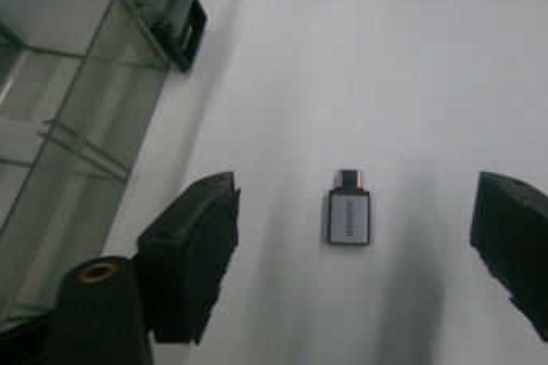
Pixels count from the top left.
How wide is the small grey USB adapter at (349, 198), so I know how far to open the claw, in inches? 0.5 inches.
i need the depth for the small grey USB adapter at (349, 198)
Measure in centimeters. 12.0 centimeters.
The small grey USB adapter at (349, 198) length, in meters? 0.026 meters.
